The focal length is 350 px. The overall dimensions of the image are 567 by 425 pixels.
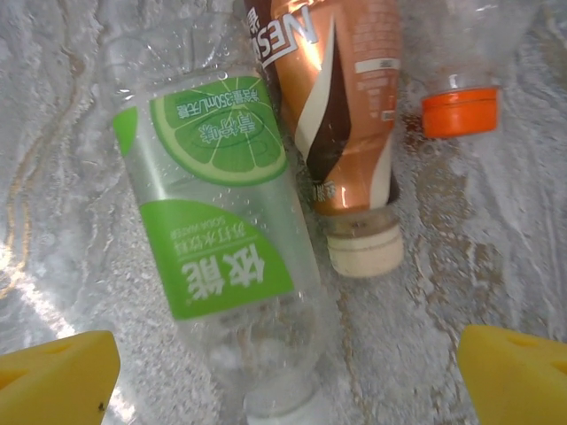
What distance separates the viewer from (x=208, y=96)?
0.364 feet

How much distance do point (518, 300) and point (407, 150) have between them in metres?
0.10

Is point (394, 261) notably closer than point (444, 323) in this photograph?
Yes

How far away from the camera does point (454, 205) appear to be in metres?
0.17

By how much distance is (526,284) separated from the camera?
17.8cm

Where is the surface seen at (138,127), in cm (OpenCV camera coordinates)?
(-4.6, -2.7, 10.9)

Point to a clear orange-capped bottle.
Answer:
[458,110]

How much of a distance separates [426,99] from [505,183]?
6.6 centimetres

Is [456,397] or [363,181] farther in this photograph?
[456,397]

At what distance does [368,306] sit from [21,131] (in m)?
0.19

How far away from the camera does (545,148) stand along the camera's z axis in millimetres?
177

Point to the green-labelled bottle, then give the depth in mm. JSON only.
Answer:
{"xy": [222, 266], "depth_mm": 111}

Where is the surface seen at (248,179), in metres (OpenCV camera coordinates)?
(-0.012, -0.011, 0.112)

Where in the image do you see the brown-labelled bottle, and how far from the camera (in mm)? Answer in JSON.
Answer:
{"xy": [341, 116], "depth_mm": 122}

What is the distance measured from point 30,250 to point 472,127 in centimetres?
20.6

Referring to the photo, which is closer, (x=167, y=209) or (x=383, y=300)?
(x=167, y=209)

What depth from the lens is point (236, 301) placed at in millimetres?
112

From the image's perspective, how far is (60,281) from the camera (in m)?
0.16

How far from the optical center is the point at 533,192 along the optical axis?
17.7 cm

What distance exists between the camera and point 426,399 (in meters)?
0.18
